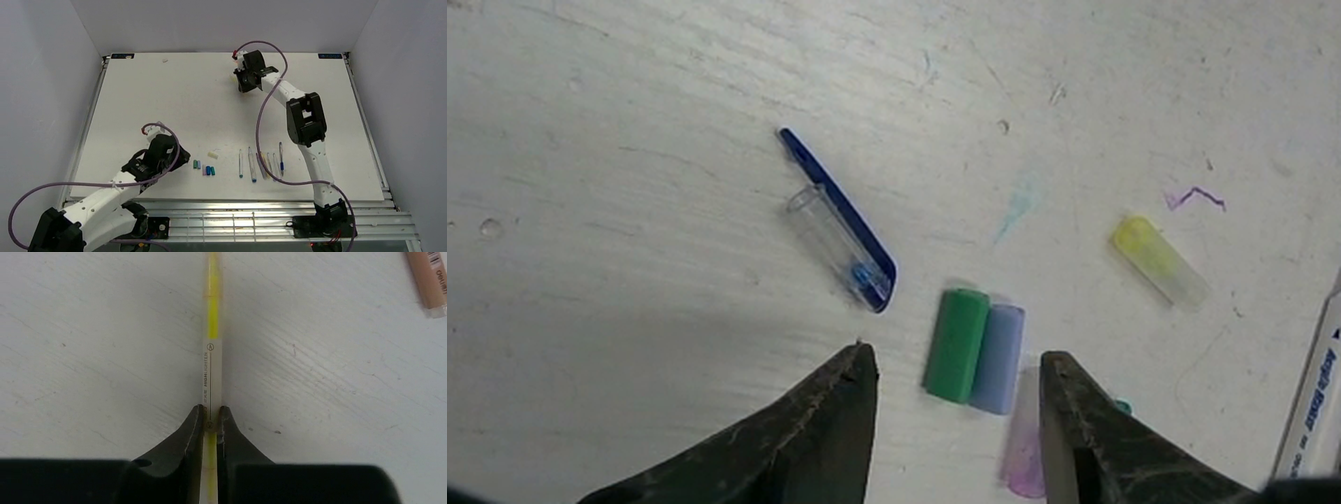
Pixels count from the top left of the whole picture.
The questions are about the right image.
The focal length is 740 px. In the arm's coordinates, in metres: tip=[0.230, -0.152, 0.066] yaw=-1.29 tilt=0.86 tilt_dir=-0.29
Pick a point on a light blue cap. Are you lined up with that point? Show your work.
Light blue cap: at (997, 361)
Where the gripper would land if it went straight down: (852, 312)
Error right in the picture ≈ 0.039 m
Error up in the picture ≈ -0.017 m
Picture right, in the arm's axes = (cos(yaw), sin(yaw)) = (cos(-1.29), sin(-1.29)) = (0.277, -0.961)
Picture up, in the arm's axes = (-sin(yaw), cos(yaw)) = (0.961, 0.277)
Move = error right * picture right + error up * picture up = 0.039 * (0.277, -0.961) + (-0.017) * (0.961, 0.277) = (-0.006, -0.042) m
Target = tip + move = (0.230, -0.152) + (-0.006, -0.042) = (0.224, -0.194) m
Length of the move = sqrt((-0.006)^2 + (-0.042)^2) = 0.042 m
Lined up (within 0.02 m)? 0.042 >= 0.02, so no
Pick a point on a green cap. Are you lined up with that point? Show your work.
Green cap: at (954, 344)
Where the gripper would land if it went straight down: (852, 312)
Error right in the picture ≈ 0.026 m
Error up in the picture ≈ -0.011 m
Picture right, in the arm's axes = (cos(yaw), sin(yaw)) = (cos(-1.29), sin(-1.29)) = (0.277, -0.961)
Picture up, in the arm's axes = (-sin(yaw), cos(yaw)) = (0.961, 0.277)
Move = error right * picture right + error up * picture up = 0.026 * (0.277, -0.961) + (-0.011) * (0.961, 0.277) = (-0.003, -0.028) m
Target = tip + move = (0.230, -0.152) + (-0.003, -0.028) = (0.227, -0.180) m
Length of the move = sqrt((-0.003)^2 + (-0.028)^2) = 0.028 m
Lined up (within 0.02 m)? 0.028 >= 0.02, so no
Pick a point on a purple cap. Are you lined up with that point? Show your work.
Purple cap: at (1023, 461)
Where the gripper would land if it went straight down: (852, 312)
Error right in the picture ≈ 0.052 m
Error up in the picture ≈ -0.052 m
Picture right, in the arm's axes = (cos(yaw), sin(yaw)) = (cos(-1.29), sin(-1.29)) = (0.277, -0.961)
Picture up, in the arm's axes = (-sin(yaw), cos(yaw)) = (0.961, 0.277)
Move = error right * picture right + error up * picture up = 0.052 * (0.277, -0.961) + (-0.052) * (0.961, 0.277) = (-0.036, -0.064) m
Target = tip + move = (0.230, -0.152) + (-0.036, -0.064) = (0.194, -0.216) m
Length of the move = sqrt((-0.036)^2 + (-0.064)^2) = 0.073 m
Lined up (within 0.02 m)? 0.073 >= 0.02, so no
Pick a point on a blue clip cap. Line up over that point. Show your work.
Blue clip cap: at (836, 220)
Where the gripper would land if it went straight down: (852, 312)
Error right in the picture ≈ -0.005 m
Error up in the picture ≈ 0.025 m
Picture right, in the arm's axes = (cos(yaw), sin(yaw)) = (cos(-1.29), sin(-1.29)) = (0.277, -0.961)
Picture up, in the arm's axes = (-sin(yaw), cos(yaw)) = (0.961, 0.277)
Move = error right * picture right + error up * picture up = -0.005 * (0.277, -0.961) + 0.025 * (0.961, 0.277) = (0.023, 0.012) m
Target = tip + move = (0.230, -0.152) + (0.023, 0.012) = (0.253, -0.140) m
Length of the move = sqrt(0.023^2 + 0.012^2) = 0.026 m
Lined up before moving (within 0.02 m)? 0.026 >= 0.02, so no
